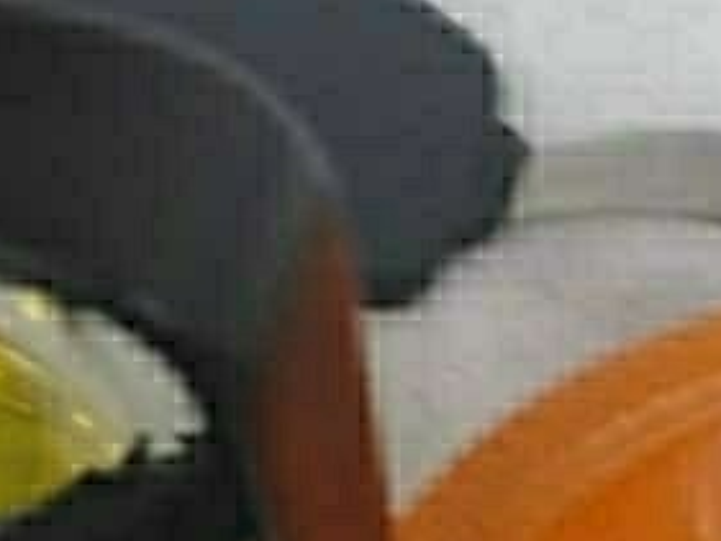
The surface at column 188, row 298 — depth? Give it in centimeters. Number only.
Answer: 10.2
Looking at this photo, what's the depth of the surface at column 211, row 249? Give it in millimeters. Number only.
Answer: 104
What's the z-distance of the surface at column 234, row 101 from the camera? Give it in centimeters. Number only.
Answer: 10.8
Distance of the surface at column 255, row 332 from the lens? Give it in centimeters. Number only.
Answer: 10.5
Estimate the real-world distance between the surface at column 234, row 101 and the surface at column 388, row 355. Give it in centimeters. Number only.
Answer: 15.6
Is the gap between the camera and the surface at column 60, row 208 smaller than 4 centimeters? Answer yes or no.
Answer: no
